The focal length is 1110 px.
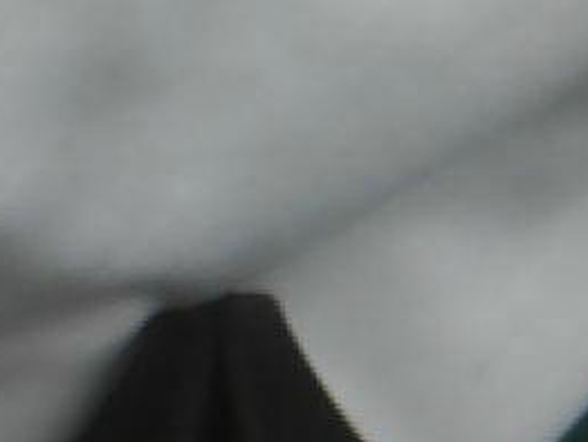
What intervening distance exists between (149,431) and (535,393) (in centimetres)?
7.2

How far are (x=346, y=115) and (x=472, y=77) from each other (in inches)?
0.67

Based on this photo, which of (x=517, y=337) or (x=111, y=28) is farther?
(x=517, y=337)

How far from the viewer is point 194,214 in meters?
0.117

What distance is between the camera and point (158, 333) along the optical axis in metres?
0.106

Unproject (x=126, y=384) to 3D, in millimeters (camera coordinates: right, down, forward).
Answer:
(-14, 14, 97)

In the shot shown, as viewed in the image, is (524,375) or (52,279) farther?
(524,375)

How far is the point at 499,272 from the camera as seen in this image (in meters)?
0.144

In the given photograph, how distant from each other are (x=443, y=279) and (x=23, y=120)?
0.059 meters

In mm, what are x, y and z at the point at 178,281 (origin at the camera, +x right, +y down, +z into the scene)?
(-12, 6, 119)

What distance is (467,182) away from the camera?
140 millimetres

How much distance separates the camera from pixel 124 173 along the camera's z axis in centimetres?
11.1

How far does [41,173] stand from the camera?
0.349ft

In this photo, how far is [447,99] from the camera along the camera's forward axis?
0.129 m

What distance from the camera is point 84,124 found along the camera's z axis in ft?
0.355

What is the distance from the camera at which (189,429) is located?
3.58 inches

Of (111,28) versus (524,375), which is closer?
(111,28)

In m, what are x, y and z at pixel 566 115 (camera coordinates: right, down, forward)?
(0.035, -0.014, 0.144)

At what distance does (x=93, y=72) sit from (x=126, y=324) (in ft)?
0.091

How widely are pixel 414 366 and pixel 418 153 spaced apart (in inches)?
1.07
